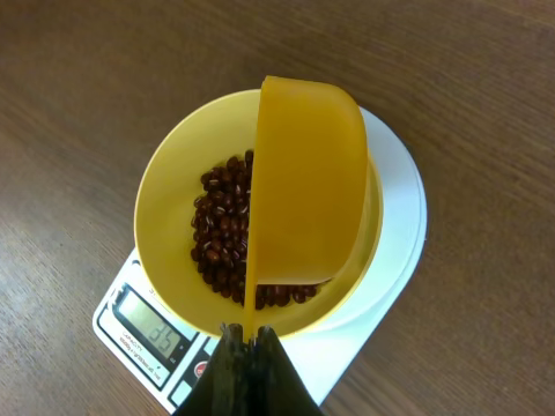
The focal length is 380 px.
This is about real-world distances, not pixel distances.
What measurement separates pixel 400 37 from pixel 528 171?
0.123 metres

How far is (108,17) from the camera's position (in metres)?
0.339

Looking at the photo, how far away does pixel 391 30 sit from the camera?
0.894ft

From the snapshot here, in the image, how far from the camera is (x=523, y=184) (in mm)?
231

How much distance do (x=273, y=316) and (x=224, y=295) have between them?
3.0 cm

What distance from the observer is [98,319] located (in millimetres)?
253

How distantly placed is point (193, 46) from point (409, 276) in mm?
244

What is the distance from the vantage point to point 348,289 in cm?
15.6

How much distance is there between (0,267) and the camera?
11.86 inches

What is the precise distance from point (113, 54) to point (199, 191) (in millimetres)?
194

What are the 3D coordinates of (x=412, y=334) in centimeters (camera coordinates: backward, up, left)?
(-22.4, -7.4, -7.8)

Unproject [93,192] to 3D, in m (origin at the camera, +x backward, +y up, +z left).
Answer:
(-0.297, 0.013, 0.151)

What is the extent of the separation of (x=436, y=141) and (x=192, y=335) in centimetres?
19.8

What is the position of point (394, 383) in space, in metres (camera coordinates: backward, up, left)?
(-0.220, -0.101, -0.067)

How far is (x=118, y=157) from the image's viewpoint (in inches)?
11.79

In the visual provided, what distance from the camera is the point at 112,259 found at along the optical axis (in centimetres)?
27.9

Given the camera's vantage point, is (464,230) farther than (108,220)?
No

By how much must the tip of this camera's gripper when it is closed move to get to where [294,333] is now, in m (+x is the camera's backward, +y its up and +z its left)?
(-0.061, -0.017, -0.013)

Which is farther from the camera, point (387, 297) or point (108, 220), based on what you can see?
point (108, 220)

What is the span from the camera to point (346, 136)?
0.108m

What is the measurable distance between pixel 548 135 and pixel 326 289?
6.58 inches

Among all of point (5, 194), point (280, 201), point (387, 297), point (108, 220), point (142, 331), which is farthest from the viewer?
point (5, 194)

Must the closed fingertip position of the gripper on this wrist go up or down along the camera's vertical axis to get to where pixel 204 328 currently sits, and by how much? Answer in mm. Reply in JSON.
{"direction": "down", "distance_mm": 20}

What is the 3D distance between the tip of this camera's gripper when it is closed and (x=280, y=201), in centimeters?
3.7

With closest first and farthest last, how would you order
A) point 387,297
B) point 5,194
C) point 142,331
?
point 387,297
point 142,331
point 5,194

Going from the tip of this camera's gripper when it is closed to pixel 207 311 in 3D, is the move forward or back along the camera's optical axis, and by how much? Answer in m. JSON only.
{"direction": "forward", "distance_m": 0.088}

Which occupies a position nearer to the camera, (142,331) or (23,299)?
(142,331)
